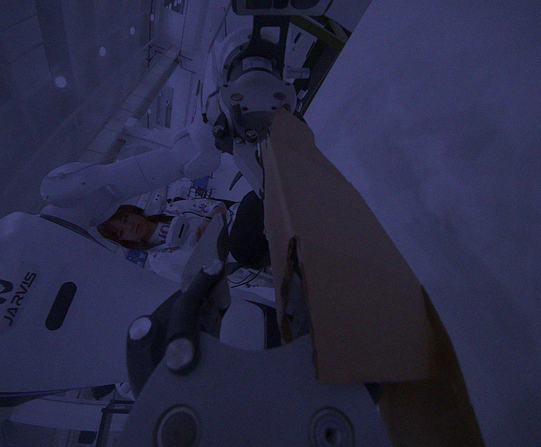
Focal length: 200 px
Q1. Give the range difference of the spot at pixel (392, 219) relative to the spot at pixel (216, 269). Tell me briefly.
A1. I'd say 17.4 centimetres.

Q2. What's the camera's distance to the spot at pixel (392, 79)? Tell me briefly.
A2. The camera is 28.6 centimetres from the spot at pixel (392, 79).

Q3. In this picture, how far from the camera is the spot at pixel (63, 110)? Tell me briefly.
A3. 371.7 centimetres or so.

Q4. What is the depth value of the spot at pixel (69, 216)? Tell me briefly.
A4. It's about 37.8 centimetres away.

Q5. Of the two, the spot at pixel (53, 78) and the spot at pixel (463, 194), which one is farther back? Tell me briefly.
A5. The spot at pixel (53, 78) is further.

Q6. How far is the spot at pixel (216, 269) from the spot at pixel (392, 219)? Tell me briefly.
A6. Approximately 25.4 centimetres.

